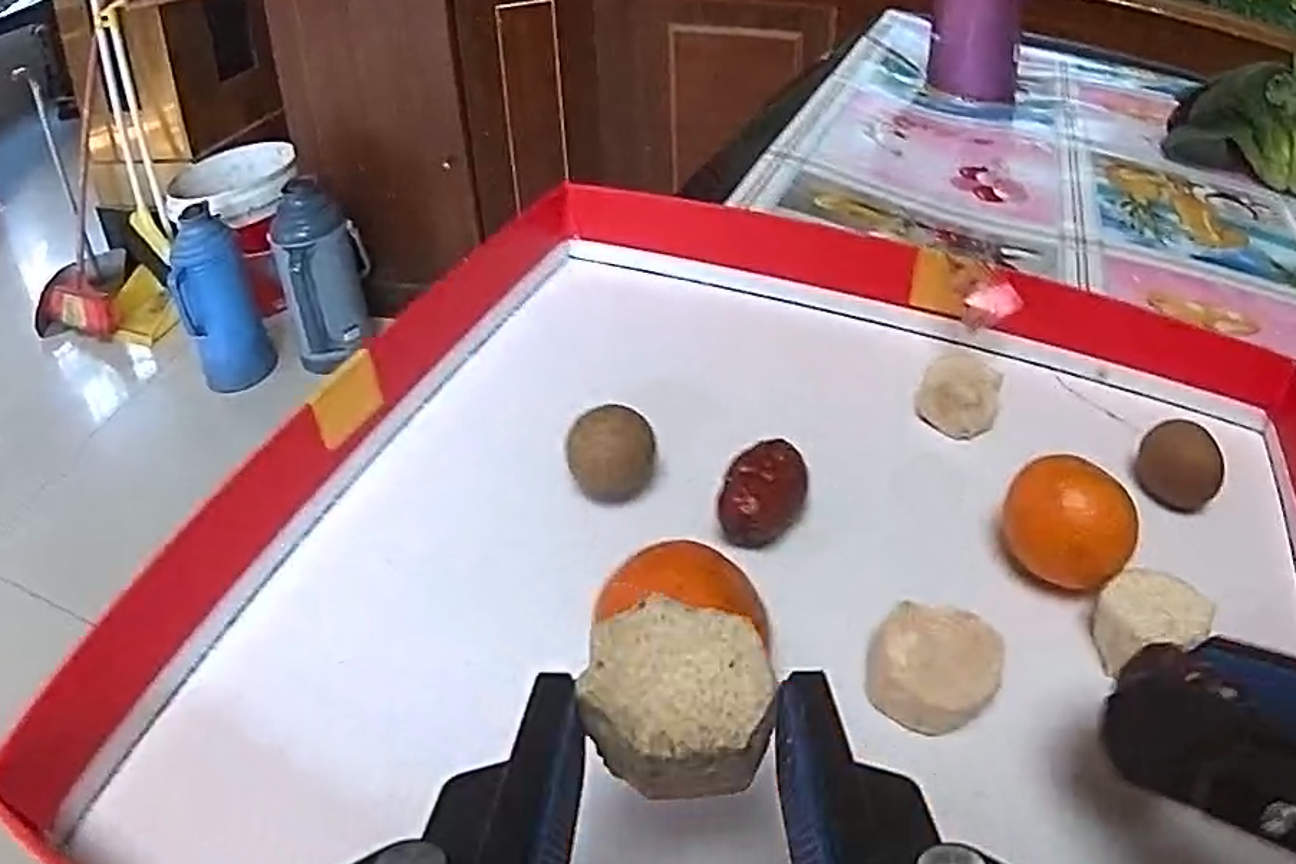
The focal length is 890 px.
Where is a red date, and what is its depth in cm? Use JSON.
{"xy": [764, 492], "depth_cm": 20.1}
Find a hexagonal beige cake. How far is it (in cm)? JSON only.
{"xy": [678, 701], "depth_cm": 11.4}
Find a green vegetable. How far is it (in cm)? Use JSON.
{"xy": [1273, 124], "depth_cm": 41.5}
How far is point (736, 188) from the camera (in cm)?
37.4
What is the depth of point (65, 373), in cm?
166.4
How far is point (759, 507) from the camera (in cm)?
19.9
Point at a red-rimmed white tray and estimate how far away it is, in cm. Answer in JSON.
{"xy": [340, 414], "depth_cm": 21.8}
